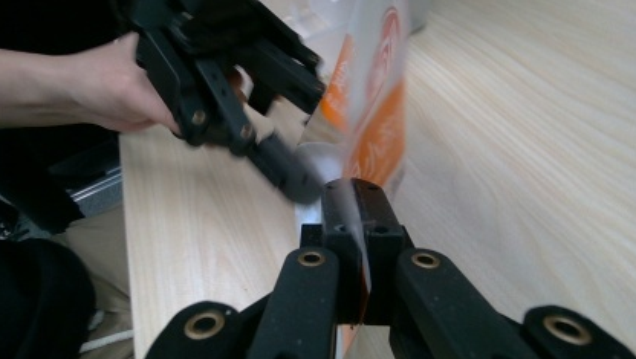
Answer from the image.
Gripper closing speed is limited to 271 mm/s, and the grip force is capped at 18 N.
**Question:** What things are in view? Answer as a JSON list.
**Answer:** ["orange and white printed bag", "black gripper jaws", "second black gripper", "person's hand and forearm", "wood-grain table"]

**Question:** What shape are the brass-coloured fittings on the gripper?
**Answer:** Round, like rings

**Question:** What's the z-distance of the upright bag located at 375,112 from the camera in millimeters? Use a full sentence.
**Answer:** The distance from the camera to the upright bag located at 375,112 is 128 millimetres.

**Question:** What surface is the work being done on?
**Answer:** It is a light wood-grain tabletop.

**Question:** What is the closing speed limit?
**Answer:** 271 mm/s

